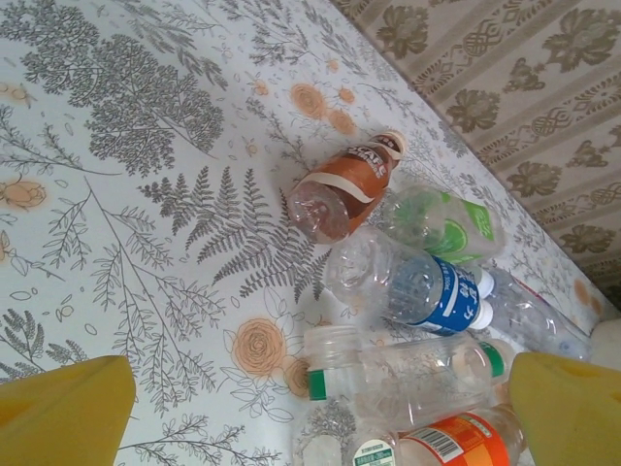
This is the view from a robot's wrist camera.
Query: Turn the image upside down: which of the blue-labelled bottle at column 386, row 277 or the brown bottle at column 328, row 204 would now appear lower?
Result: The brown bottle.
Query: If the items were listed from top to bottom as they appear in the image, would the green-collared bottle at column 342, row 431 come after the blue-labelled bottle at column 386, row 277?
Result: Yes.
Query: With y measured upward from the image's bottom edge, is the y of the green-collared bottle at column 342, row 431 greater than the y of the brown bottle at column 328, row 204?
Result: No.
